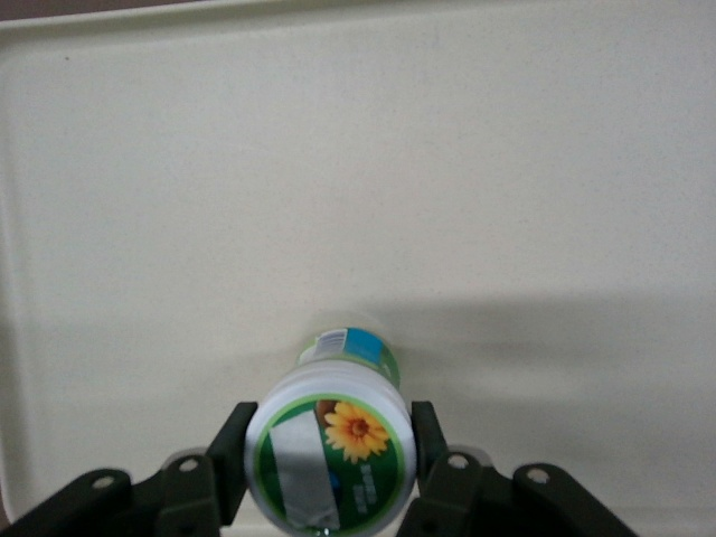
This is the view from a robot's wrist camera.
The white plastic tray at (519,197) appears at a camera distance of 20 cm.
